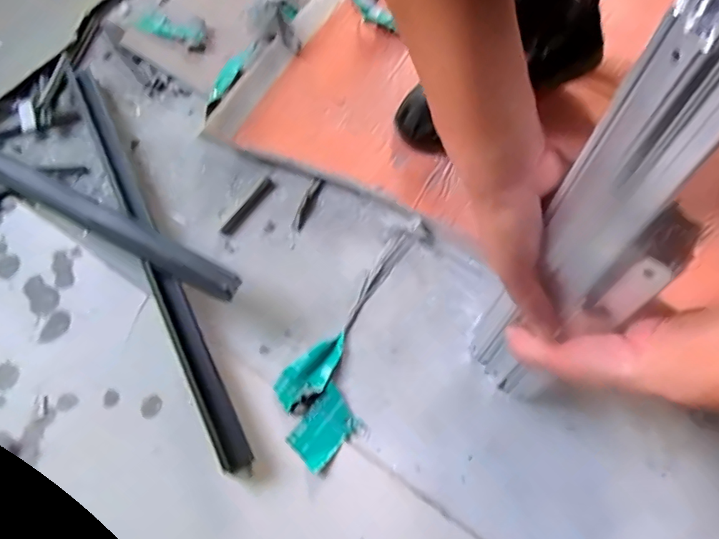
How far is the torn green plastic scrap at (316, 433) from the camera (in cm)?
43.8
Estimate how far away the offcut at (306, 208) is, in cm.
53.2
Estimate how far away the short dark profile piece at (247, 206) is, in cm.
52.9
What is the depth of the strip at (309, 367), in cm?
45.8
